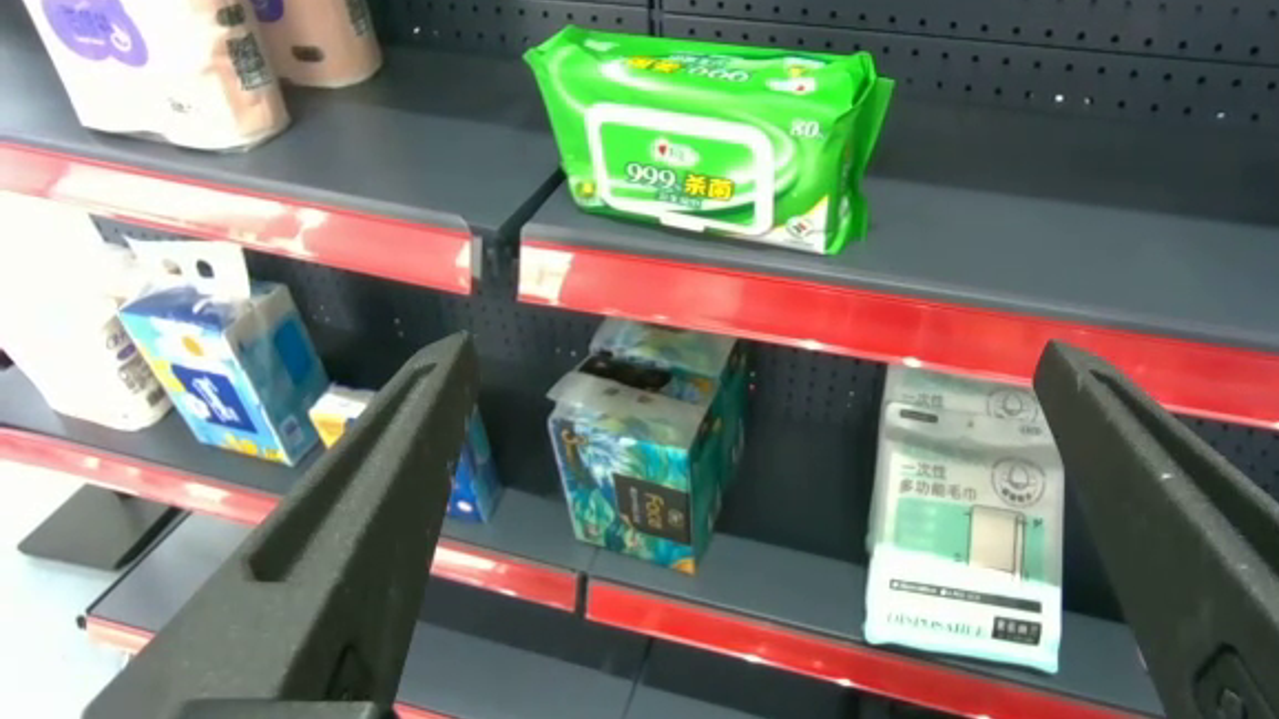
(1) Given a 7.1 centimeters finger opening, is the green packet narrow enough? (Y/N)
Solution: N
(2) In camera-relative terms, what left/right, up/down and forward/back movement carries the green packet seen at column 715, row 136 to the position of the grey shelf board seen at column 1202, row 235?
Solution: 31.0 centimeters to the right, 3.6 centimeters down and 7.4 centimeters forward
